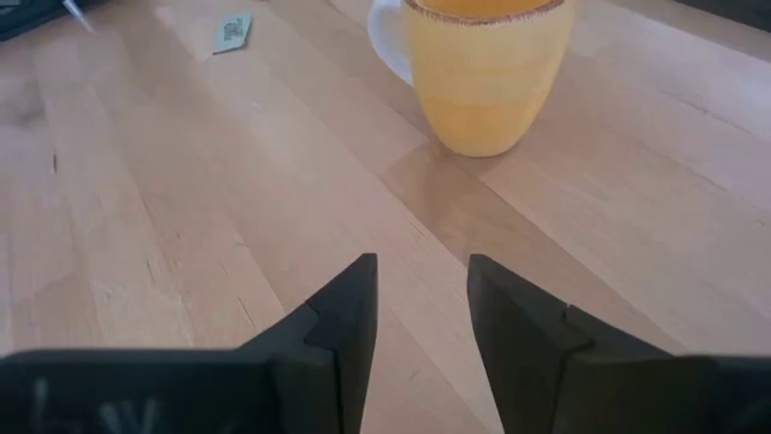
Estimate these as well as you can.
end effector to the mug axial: 0.10 m.
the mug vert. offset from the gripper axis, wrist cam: Up 0.06 m.
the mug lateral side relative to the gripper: Right.
